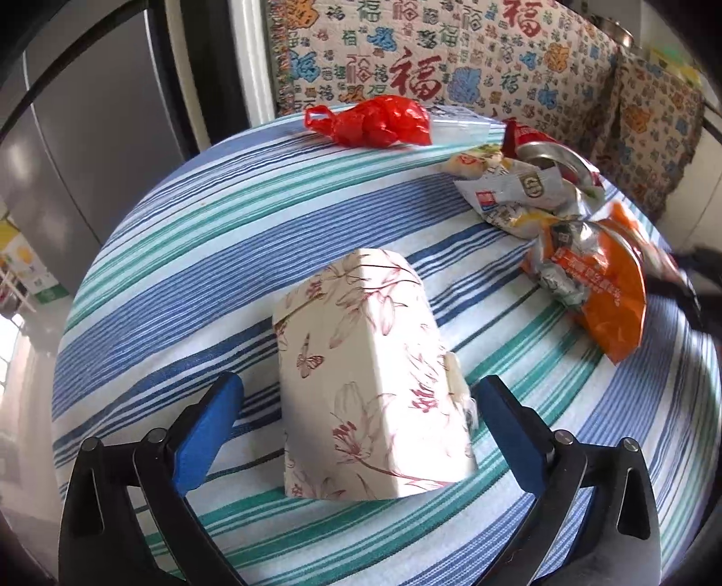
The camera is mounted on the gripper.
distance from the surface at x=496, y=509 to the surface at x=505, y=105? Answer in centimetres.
78.2 cm

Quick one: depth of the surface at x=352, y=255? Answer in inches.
3.8 in

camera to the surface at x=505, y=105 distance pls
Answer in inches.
20.0 in

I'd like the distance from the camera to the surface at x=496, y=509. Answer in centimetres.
8.0 cm

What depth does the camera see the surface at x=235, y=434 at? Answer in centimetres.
10.0 cm

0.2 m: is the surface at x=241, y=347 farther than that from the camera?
no

